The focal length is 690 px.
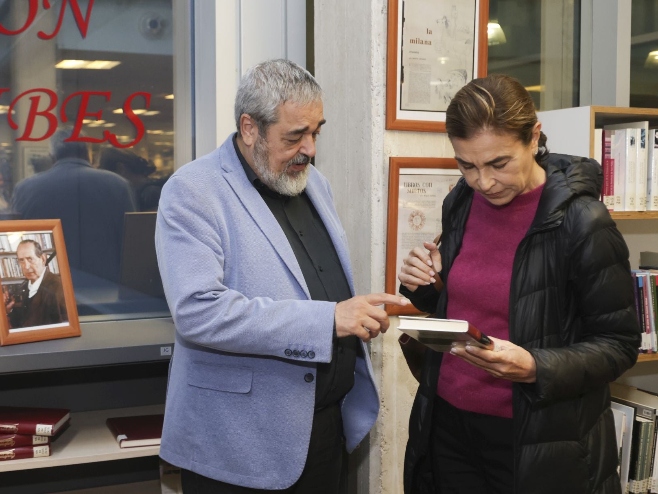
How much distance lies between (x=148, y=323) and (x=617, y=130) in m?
2.12

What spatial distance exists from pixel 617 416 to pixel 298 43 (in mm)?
2129

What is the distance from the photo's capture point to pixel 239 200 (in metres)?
1.81

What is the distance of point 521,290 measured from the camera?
169 centimetres

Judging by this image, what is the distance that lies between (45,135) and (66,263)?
0.63 m

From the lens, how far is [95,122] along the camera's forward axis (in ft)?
10.0

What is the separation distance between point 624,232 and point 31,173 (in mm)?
2680

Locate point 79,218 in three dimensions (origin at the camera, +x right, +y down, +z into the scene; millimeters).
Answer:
(-1099, -124, 3052)

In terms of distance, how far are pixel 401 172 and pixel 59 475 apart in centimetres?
188

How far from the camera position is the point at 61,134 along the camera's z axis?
9.86 ft

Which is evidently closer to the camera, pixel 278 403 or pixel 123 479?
pixel 278 403

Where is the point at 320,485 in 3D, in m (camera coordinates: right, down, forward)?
(-0.02, 0.67, 1.94)

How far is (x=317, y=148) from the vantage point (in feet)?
10.0

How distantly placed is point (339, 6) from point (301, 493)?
1875 mm

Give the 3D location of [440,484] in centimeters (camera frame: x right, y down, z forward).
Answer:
(31, 65, 190)

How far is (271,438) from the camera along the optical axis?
179cm

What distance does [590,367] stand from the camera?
5.29ft

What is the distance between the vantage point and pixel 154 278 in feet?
10.4

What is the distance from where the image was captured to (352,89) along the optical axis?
274 cm

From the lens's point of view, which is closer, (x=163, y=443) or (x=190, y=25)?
(x=163, y=443)

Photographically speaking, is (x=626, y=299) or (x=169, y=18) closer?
(x=626, y=299)
